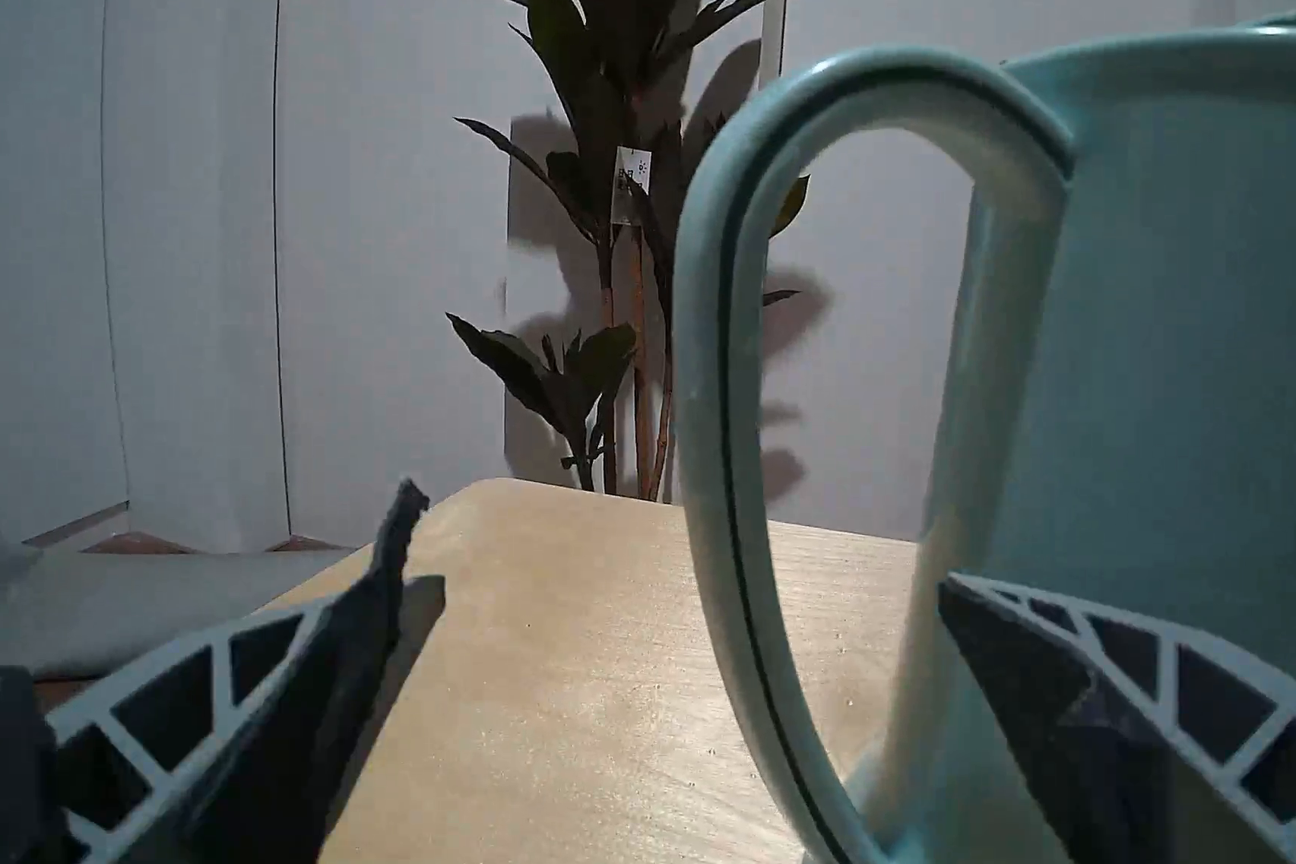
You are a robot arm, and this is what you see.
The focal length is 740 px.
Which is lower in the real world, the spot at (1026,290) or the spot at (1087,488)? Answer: spot at (1087,488)
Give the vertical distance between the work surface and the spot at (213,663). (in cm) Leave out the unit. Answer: 12.8
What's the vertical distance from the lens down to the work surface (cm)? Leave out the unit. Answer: 17.6
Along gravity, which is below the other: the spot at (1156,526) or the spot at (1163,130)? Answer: spot at (1156,526)
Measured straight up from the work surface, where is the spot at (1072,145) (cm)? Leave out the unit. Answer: 19.0
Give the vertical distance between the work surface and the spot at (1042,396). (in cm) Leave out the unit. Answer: 15.2
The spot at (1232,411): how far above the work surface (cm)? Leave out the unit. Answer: 15.6
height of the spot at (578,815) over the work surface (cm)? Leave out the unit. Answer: 0.0
